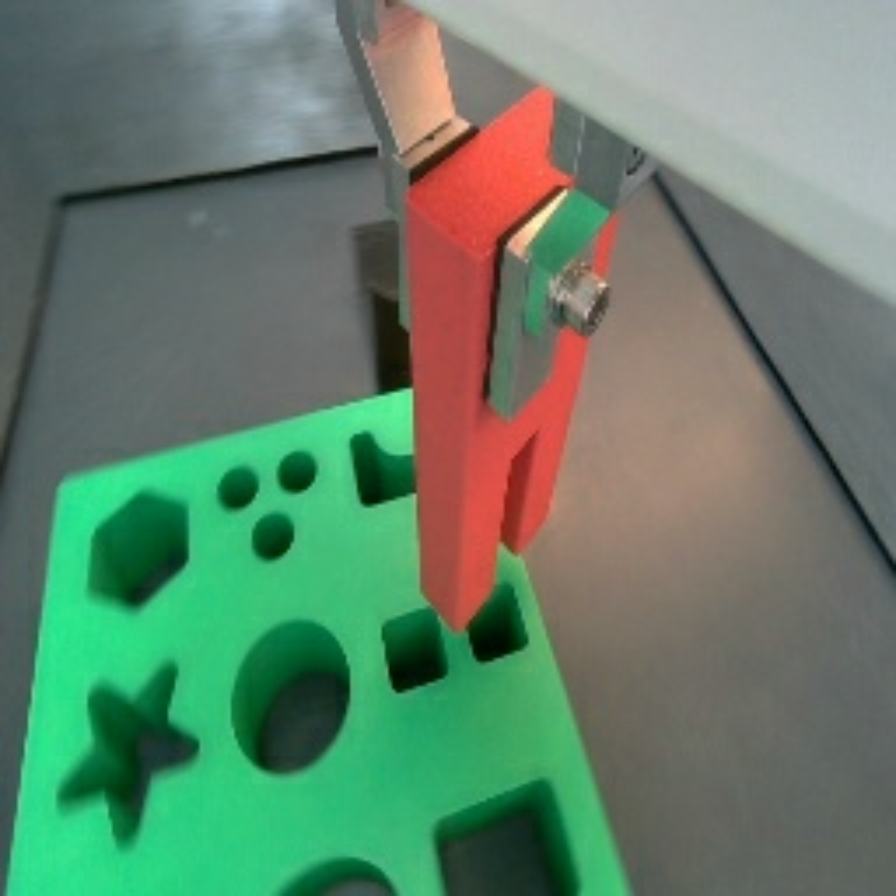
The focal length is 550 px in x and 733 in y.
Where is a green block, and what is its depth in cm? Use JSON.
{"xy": [197, 589], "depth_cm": 26.5}
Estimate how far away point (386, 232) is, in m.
0.417
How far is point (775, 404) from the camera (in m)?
0.390
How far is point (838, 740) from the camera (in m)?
0.286
